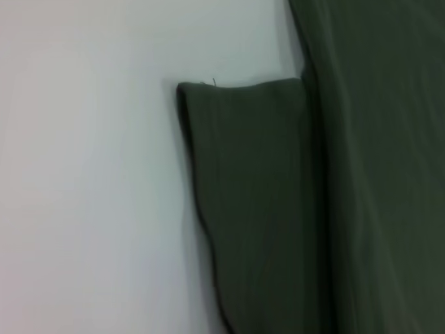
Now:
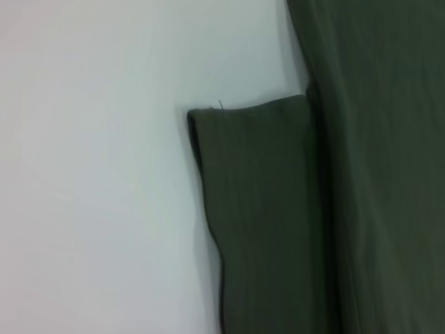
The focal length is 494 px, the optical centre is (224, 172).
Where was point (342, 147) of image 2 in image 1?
[340, 136]
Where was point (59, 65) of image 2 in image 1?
[34, 17]
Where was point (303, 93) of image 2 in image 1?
[298, 77]
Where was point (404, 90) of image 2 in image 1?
[397, 86]
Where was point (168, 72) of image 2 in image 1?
[157, 39]
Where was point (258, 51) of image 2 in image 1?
[252, 30]
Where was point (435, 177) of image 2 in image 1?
[427, 177]
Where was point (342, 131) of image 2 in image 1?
[340, 119]
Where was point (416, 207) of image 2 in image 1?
[409, 207]
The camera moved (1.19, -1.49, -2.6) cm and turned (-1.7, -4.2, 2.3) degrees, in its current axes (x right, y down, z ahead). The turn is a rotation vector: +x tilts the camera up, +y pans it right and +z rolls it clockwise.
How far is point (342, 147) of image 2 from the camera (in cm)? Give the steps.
Same point in image 1: (340, 136)
Lens distortion: small
With the camera's turn undone = (340, 136) rotated by (1.7, 4.2, -2.3) degrees = (377, 115)
Shift in x = 377 - 342 = 35 px
Pixels from centre = 377 - 224 = 153 px
Depth = (focal length * move right - pixels from centre * move ahead) / shift = (494 * 1.19 - 153 * (-2.6)) / 35 = (587.86 - (-397.8)) / 35 = 985.66 / 35 = 28.2 cm
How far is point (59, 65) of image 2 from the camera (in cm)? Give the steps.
Same point in image 1: (34, 17)
Lens distortion: small
With the camera's turn undone = (34, 17) rotated by (1.7, 4.2, -2.3) degrees = (67, 12)
Shift in y = 12 - 65 = -53 px
Pixels from centre = 12 - 172 = -160 px
Depth = (focal length * move down - pixels from centre * move ahead) / shift = (494 * (-1.49) - (-160) * (-2.6)) / (-53) = (-736.06 - 416) / (-53) = -1152.06 / (-53) = 21.7 cm
